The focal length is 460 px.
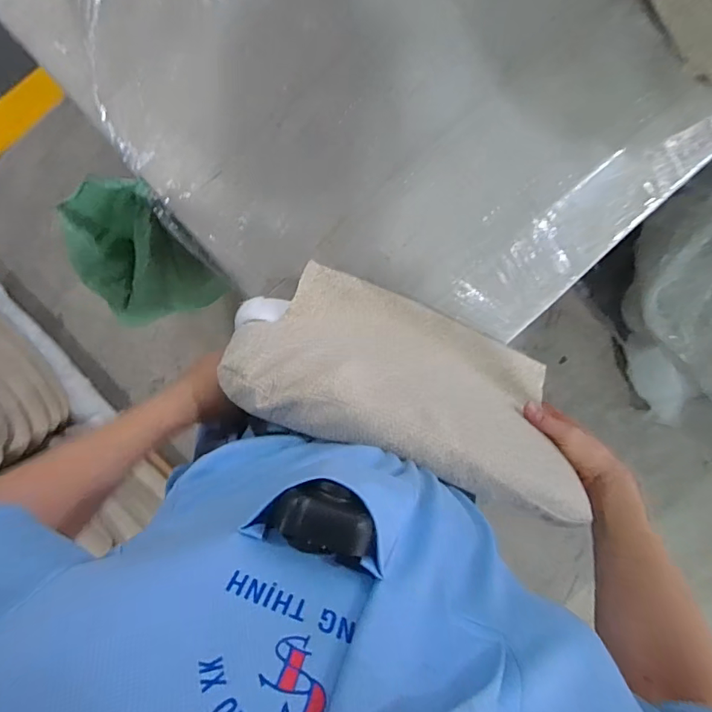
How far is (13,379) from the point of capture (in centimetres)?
110.3

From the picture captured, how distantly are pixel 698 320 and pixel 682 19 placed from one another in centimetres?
73.4

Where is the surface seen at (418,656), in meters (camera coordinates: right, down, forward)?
(0.028, 0.134, 0.205)

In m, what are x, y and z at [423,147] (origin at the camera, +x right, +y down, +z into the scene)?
(0.088, -0.270, 0.595)

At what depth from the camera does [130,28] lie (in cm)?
55.8

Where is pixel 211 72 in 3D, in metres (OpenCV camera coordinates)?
(-0.180, -0.353, 0.571)

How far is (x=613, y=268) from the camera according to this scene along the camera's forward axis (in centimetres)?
131.0

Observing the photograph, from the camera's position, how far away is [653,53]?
59.8cm

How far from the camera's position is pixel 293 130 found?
58.0 centimetres

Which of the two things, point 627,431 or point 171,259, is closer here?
point 171,259

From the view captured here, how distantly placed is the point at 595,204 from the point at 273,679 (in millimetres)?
674

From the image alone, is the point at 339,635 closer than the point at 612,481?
Yes

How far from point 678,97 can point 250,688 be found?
2.643 ft

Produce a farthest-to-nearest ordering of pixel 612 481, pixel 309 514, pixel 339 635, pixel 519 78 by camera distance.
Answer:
pixel 519 78, pixel 612 481, pixel 309 514, pixel 339 635

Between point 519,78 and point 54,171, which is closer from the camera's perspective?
point 519,78

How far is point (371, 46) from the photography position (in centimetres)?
57.2

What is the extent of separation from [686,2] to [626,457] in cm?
142.8

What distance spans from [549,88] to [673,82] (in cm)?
16.9

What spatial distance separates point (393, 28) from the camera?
0.568 m

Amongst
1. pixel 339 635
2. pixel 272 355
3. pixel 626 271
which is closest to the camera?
pixel 339 635

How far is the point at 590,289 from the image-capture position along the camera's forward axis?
4.557 ft

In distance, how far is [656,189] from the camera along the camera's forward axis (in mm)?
648

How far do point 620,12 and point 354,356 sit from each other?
1.873 ft
